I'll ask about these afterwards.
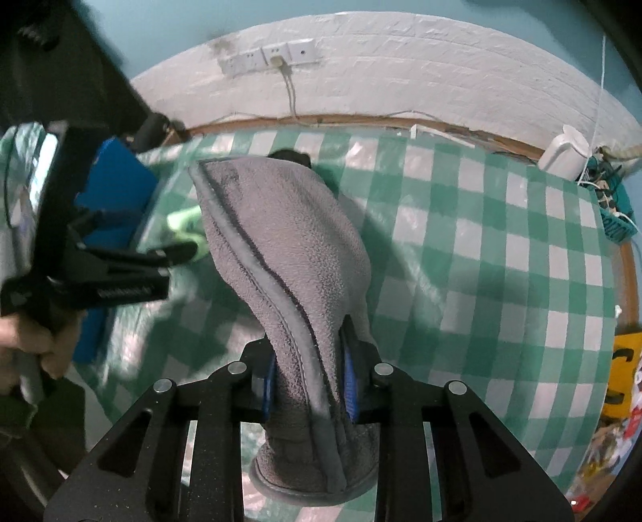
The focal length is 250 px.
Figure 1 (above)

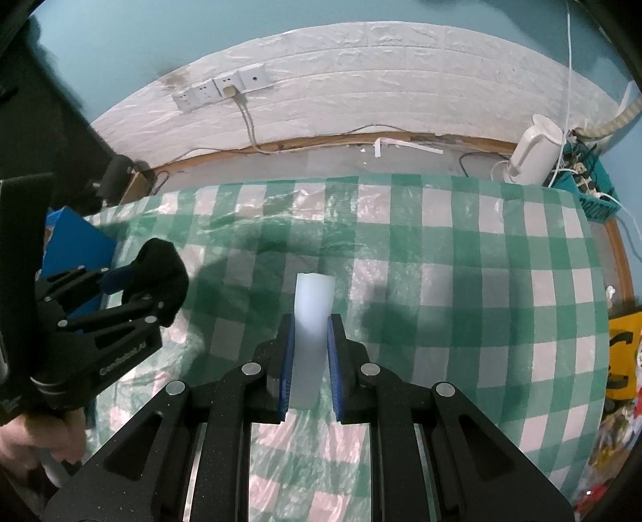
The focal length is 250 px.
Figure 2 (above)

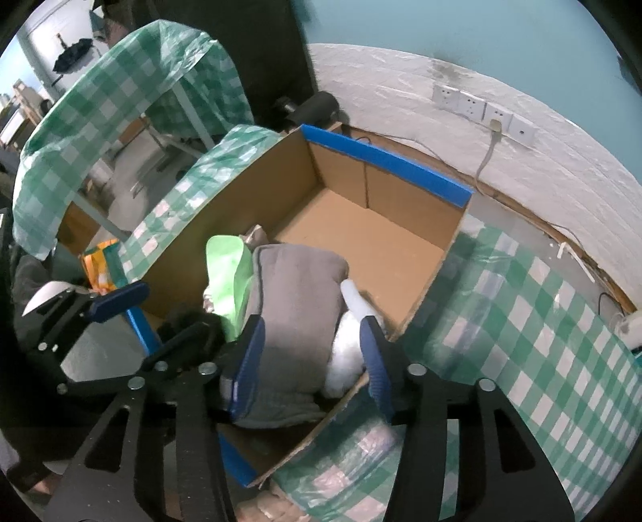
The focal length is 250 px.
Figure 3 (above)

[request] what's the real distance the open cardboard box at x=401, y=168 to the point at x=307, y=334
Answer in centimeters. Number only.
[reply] 18.5
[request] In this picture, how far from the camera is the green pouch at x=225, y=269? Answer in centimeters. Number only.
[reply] 26.5
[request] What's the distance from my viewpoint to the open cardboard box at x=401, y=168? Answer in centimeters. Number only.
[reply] 22.7
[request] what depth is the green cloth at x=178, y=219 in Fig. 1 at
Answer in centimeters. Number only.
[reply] 23.1
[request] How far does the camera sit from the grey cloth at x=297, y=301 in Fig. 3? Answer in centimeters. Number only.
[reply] 23.6
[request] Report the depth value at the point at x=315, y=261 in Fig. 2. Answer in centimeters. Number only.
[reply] 21.6
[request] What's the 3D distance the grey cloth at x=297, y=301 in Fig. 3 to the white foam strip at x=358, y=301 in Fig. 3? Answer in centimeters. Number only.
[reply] 5.7
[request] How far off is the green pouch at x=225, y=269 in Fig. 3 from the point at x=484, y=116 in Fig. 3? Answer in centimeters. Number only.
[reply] 77.3
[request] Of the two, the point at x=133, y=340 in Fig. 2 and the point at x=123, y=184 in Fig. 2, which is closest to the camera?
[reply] point at x=133, y=340 in Fig. 2
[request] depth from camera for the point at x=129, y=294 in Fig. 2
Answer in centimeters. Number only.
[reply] 14.4
